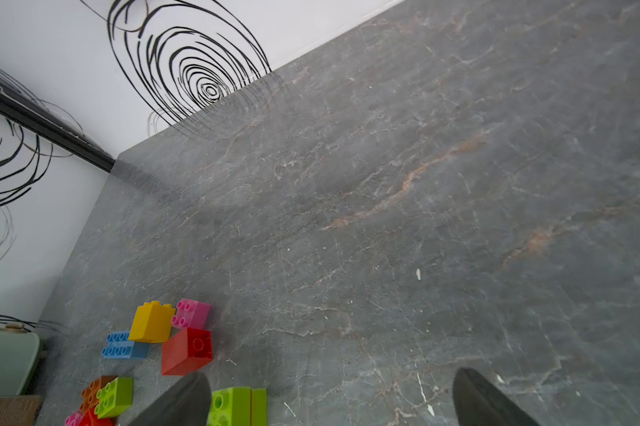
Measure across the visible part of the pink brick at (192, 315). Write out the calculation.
Actual span ≈ 3.6 cm
Endpoints: (176, 311), (206, 319)
Span in the image = √((206 − 176)² + (319 − 311)²) = 31 px
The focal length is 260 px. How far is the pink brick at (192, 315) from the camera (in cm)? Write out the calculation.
Distance = focal length × actual span ÷ span in the image = 260 × 3.6 ÷ 31 = 30.2 cm
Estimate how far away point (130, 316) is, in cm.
39.2
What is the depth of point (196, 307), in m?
0.304
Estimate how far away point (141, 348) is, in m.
0.338
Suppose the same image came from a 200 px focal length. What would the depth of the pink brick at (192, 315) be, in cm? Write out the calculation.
Distance = focal length × actual span ÷ span in the image = 200 × 3.6 ÷ 31 = 23.2 cm
